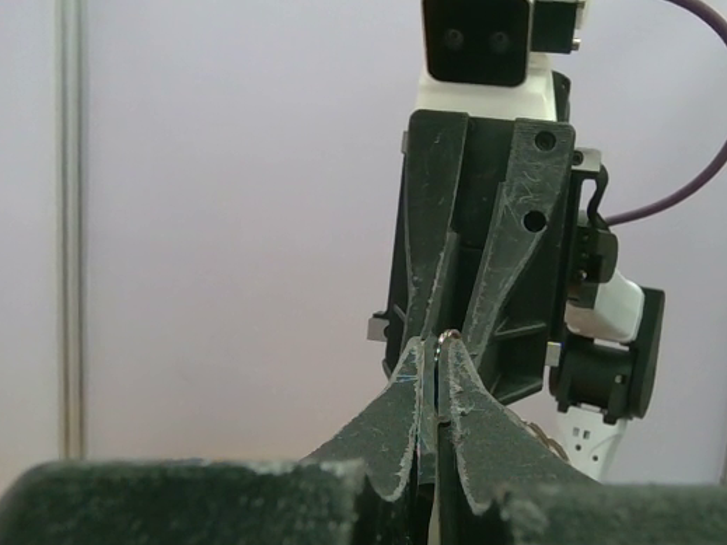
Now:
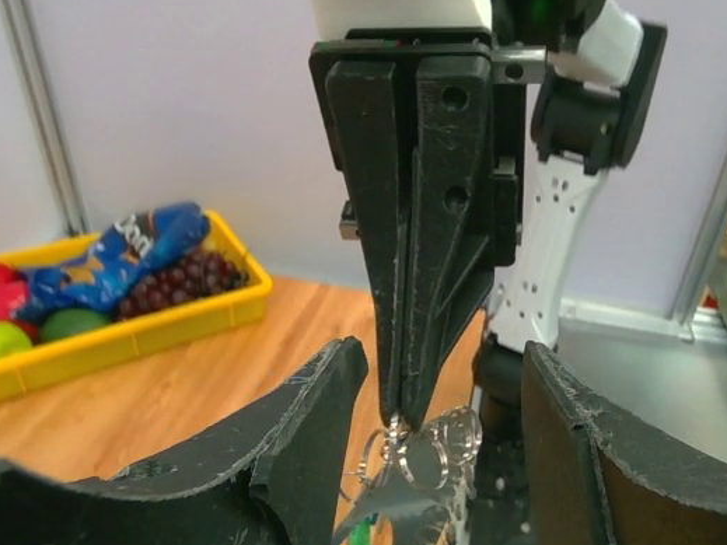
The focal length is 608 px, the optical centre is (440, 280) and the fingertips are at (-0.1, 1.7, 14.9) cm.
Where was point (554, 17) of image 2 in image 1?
[574, 271]
